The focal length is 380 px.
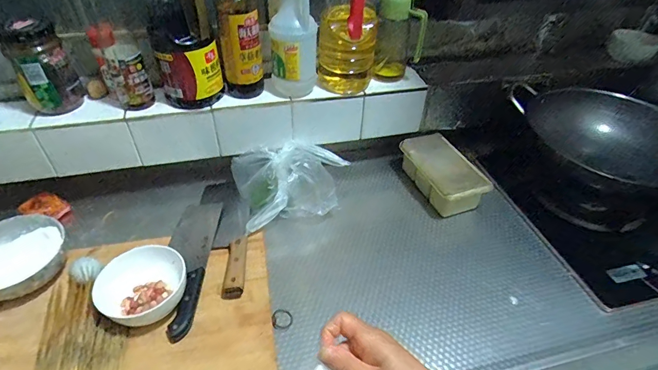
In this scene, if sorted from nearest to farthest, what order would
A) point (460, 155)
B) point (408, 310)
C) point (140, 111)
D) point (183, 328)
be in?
point (183, 328) < point (408, 310) < point (140, 111) < point (460, 155)

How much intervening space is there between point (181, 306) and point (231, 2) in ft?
1.658

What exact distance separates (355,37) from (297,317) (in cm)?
50.1

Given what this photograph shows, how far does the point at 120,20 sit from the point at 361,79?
0.455m

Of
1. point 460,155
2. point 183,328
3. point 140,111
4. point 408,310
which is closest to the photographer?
point 183,328

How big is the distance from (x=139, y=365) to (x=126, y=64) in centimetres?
48.0

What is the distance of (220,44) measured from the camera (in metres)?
0.691

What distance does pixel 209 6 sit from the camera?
0.656 metres

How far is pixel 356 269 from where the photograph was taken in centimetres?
70.8

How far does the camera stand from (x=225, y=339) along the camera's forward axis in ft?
1.900

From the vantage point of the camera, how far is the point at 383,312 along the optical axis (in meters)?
0.638

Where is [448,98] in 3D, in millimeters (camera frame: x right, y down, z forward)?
(268, -193, 860)

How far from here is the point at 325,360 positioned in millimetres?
341

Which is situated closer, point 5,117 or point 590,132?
point 5,117

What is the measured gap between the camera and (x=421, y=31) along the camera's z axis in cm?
76.3

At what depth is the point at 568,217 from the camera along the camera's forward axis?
0.809 metres

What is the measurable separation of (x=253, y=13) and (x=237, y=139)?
25.0 cm

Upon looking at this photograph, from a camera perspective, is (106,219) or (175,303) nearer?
(175,303)

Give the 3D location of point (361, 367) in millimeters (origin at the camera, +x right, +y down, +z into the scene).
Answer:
(28, 159, 335)

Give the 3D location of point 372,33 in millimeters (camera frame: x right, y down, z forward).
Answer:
(85, -297, 754)

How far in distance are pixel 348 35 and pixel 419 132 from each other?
316mm

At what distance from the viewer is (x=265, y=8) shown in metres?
0.742

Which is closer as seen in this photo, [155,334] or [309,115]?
[155,334]
